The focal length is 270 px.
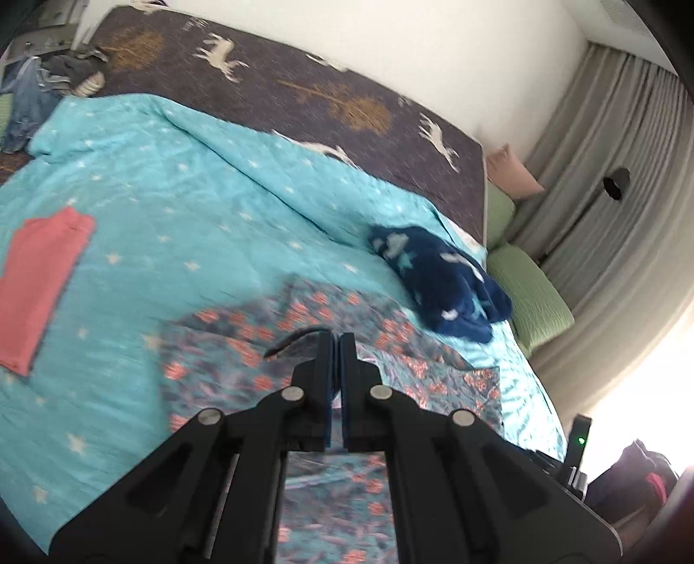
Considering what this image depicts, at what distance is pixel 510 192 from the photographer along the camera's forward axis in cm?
122.0

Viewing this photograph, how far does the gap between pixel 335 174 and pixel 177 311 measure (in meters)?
0.597

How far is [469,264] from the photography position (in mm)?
456

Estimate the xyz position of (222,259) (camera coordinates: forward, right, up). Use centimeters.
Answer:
(34.2, -15.4, 2.1)

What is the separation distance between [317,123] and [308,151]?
0.179 m

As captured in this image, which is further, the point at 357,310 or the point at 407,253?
the point at 407,253

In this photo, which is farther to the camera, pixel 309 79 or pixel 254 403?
pixel 309 79

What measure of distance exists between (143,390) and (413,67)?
4.594 feet

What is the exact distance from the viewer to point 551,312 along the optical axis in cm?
88.4

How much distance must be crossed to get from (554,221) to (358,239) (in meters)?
1.239

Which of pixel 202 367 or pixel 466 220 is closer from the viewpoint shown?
pixel 202 367

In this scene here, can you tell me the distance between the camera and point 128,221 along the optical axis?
12.99 inches

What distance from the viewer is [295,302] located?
12.99 inches

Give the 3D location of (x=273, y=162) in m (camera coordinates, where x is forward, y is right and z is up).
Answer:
(0.640, -0.162, 0.290)

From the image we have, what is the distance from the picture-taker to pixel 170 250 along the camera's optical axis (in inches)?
12.44

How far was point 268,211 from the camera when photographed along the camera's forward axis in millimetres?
586

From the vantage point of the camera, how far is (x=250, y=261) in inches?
14.27

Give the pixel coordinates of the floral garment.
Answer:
[303, 339]

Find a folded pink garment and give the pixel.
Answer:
(39, 277)
